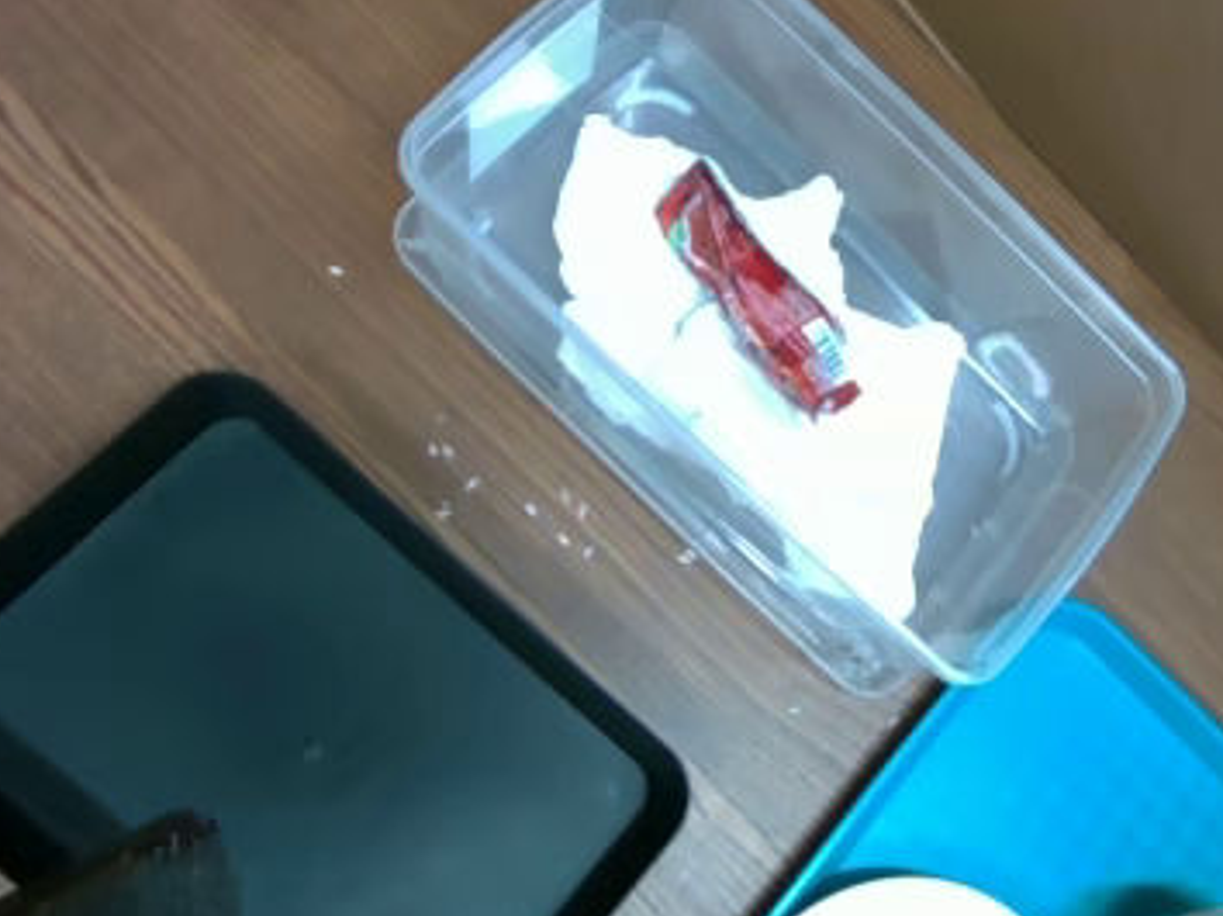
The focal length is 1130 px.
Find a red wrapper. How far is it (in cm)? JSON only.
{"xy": [785, 323], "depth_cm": 53.2}
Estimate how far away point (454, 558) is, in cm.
49.4
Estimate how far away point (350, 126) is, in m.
0.52
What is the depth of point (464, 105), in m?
0.44
